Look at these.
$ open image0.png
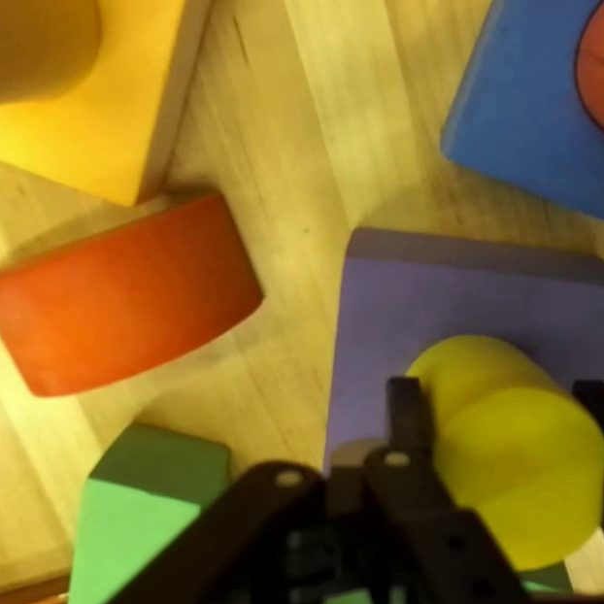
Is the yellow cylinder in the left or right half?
right
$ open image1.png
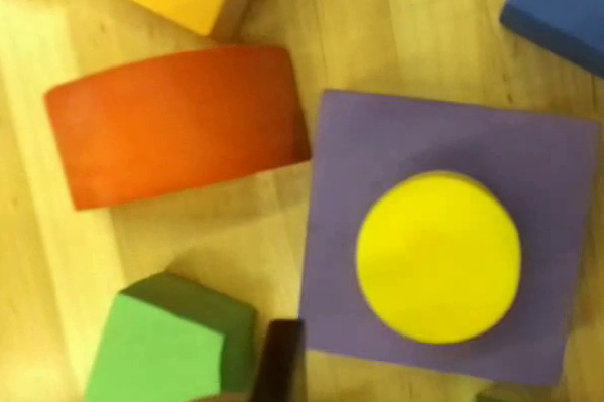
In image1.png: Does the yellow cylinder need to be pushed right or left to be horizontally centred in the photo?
left
